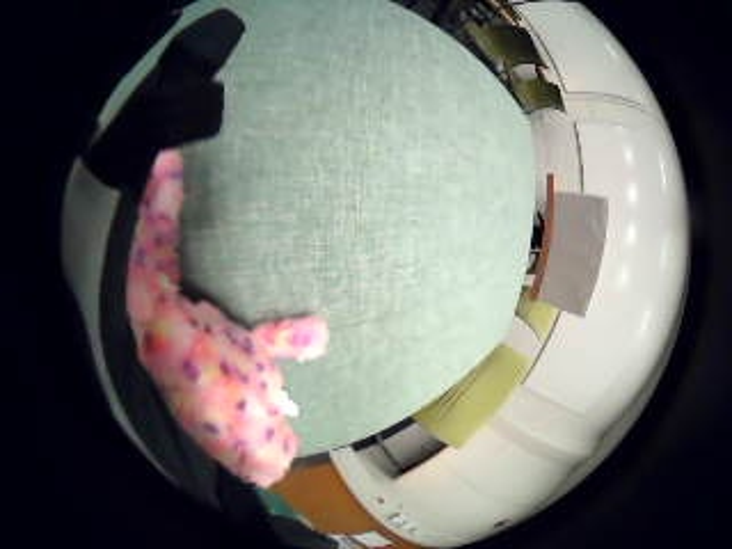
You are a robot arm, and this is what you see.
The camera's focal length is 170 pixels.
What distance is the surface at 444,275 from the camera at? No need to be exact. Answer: 10 cm.
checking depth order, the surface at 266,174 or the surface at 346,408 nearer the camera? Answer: The surface at 266,174.
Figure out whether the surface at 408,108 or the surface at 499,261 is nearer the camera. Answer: The surface at 408,108.
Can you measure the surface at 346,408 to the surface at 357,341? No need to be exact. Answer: 6 cm.
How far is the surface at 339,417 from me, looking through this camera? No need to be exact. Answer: 10 cm.
